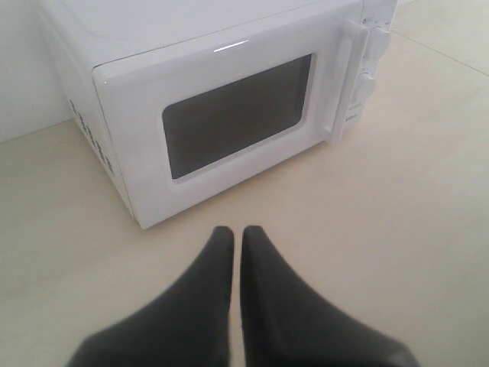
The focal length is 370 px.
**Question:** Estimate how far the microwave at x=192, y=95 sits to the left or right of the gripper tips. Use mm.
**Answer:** 55mm to the left, more or less.

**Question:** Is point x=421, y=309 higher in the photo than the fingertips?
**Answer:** No.

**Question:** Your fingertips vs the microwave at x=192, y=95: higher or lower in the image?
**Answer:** The fingertips are lower in the image.

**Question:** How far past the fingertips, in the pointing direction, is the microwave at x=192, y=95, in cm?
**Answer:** Still 30.2cm.

